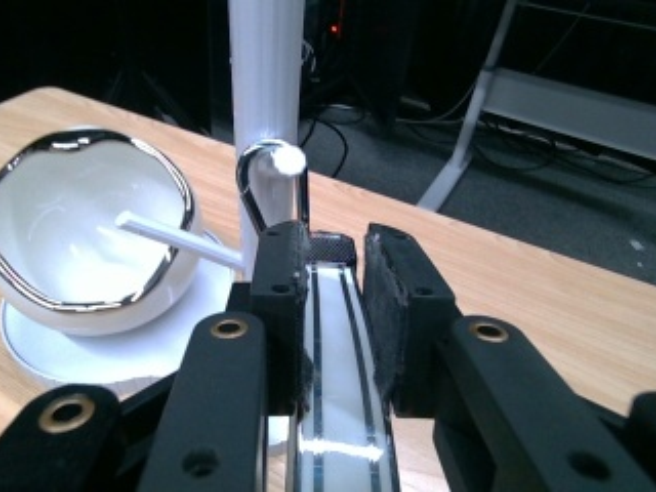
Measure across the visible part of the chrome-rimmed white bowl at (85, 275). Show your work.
Physical span: about 12.4 cm
Edges: (90, 130), (90, 335)
Span in pixels = 335 - 130 = 205 px
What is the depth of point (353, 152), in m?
1.703
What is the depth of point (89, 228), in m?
0.324
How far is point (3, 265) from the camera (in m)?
0.246
